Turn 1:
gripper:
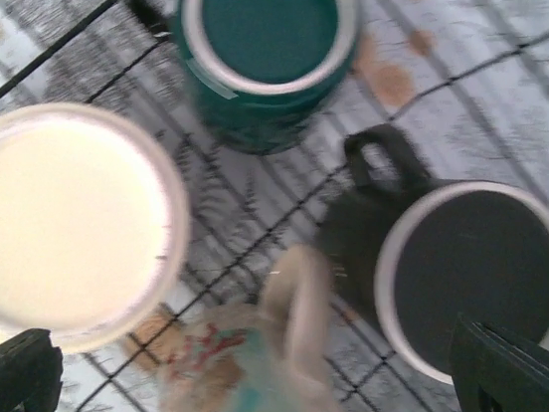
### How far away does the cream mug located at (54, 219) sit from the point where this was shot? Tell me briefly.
Roughly 16.5 cm.

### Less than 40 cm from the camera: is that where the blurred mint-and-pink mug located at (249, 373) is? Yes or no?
yes

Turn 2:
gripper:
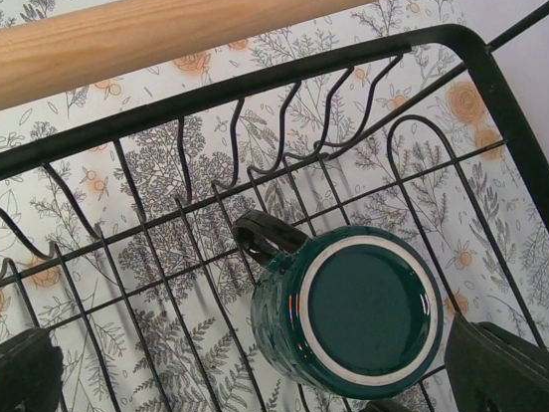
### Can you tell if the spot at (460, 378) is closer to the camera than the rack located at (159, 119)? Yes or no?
yes

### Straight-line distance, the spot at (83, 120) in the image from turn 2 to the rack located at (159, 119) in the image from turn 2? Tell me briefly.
Somewhere around 16.6 cm.

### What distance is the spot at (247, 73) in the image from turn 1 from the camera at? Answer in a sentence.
The depth is 17.4 cm.

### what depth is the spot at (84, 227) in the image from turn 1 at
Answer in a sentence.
Its depth is about 16.7 cm.

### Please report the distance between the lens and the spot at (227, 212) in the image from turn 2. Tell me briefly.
Roughly 31.1 cm.

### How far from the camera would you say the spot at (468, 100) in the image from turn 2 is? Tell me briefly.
Approximately 38.0 cm.

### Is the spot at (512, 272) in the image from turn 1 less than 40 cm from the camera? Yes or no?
yes

